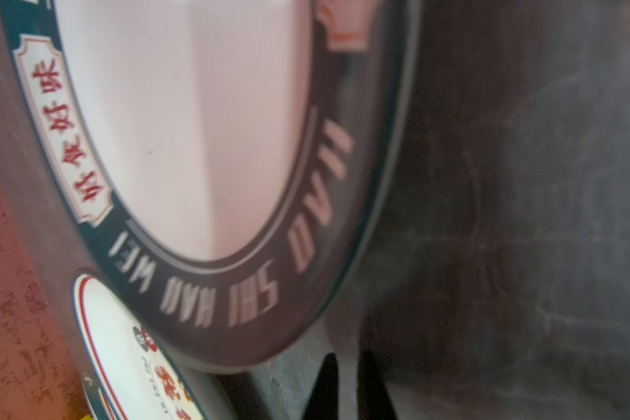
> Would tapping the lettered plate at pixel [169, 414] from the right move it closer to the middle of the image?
no
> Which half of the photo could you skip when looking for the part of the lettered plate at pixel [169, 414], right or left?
right
